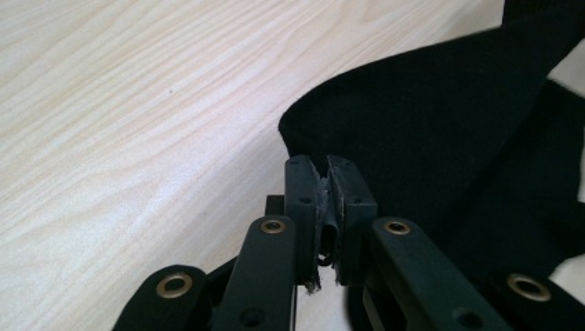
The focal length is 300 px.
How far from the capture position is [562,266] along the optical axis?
0.18 m

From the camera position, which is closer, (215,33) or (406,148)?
(406,148)

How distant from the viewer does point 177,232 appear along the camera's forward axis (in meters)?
0.16

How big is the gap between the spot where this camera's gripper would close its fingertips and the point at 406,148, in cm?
5.9

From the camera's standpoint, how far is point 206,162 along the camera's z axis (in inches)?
7.02

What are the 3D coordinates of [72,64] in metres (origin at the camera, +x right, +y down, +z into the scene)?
(-0.142, -0.066, 0.191)

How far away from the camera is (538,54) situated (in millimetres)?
152

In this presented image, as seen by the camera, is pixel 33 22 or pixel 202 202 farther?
pixel 33 22

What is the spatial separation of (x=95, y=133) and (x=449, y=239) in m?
0.22

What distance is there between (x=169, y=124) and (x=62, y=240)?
0.08 meters

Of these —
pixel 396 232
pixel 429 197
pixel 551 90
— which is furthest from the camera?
pixel 551 90

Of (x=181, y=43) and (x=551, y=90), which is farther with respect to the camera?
(x=551, y=90)

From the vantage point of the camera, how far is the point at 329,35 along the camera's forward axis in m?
0.23

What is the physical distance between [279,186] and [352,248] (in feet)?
0.33

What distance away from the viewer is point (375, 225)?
0.07 metres

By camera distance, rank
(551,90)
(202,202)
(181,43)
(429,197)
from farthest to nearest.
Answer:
(551,90)
(181,43)
(202,202)
(429,197)

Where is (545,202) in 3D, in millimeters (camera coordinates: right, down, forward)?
(168, 24, 197)

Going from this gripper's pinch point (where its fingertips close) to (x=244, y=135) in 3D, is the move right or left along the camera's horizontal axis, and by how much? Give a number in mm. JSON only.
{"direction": "left", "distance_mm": 40}

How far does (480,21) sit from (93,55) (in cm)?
31.8

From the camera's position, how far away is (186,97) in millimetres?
194

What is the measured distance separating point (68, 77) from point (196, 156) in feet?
0.32

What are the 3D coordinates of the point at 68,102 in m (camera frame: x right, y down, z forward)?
(-0.136, -0.038, 0.180)

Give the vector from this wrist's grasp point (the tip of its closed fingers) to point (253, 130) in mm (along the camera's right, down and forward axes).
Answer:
(-35, -30, 78)

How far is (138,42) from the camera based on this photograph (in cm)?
20.6

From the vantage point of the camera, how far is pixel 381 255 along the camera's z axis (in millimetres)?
67

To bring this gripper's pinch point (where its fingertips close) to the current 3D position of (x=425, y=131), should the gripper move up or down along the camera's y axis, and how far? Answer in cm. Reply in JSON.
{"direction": "up", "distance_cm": 2.5}

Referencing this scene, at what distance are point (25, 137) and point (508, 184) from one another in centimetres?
29.9
